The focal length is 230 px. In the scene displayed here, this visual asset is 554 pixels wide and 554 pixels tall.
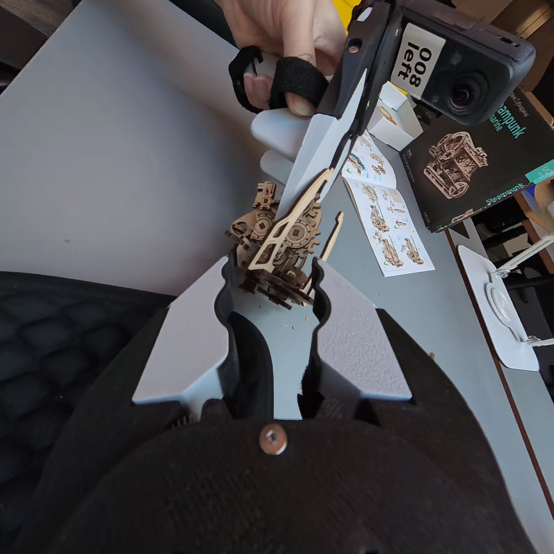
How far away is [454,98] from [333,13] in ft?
0.329

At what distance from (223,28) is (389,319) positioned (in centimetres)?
41.3

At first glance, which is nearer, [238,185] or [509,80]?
[509,80]

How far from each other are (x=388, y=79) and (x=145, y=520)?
28.0cm

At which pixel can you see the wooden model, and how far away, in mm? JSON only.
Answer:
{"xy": [282, 245], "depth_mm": 140}

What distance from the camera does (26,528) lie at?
43 millimetres

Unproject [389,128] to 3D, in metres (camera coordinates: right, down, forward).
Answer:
(0.211, -0.278, 0.435)

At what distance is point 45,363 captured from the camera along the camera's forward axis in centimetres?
10.0

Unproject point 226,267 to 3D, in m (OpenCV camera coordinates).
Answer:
(-0.026, -0.005, 0.120)

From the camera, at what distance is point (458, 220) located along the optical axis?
1.250 ft

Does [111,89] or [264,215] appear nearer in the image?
[264,215]

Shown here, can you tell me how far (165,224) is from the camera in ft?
0.560

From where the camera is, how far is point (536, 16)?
168.90 inches

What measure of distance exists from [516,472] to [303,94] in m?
0.454

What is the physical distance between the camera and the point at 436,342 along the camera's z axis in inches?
11.51

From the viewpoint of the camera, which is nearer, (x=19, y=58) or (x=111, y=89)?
(x=111, y=89)

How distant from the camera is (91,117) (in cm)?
17.3

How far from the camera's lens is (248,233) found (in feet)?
0.487
